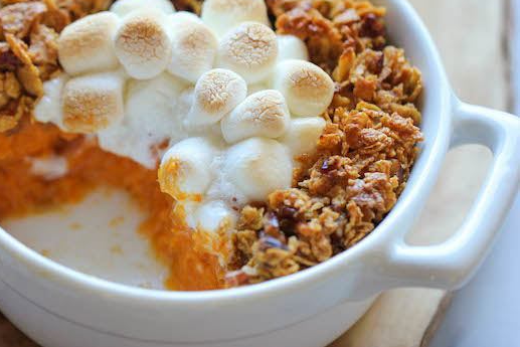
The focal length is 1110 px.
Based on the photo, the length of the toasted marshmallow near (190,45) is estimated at 16 mm.
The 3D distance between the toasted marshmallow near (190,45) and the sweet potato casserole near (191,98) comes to 12 mm.
